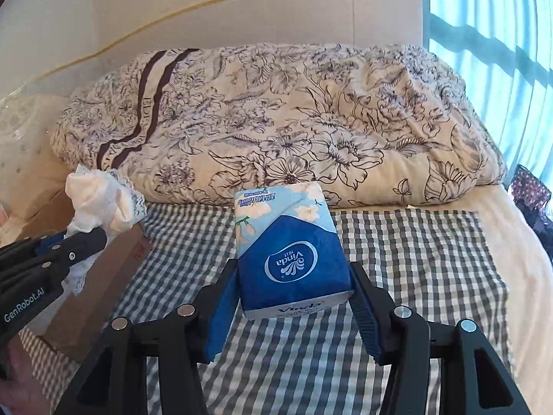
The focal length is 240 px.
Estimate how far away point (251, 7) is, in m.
0.833
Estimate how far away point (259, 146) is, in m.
0.447
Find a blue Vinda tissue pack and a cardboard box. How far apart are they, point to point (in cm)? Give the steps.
Blue Vinda tissue pack: at (291, 260), depth ≈ 10.6 cm
Cardboard box: at (114, 272), depth ≈ 27.9 cm
Offset in the image plane ≈ 28.9 cm
Depth offset = 27.9 - 10.6 = 17.3 cm
Straight-line distance = √(offset in the image plane² + depth offset²) = √(28.9² + 17.3²) = 33.7 cm
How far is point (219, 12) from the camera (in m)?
0.858
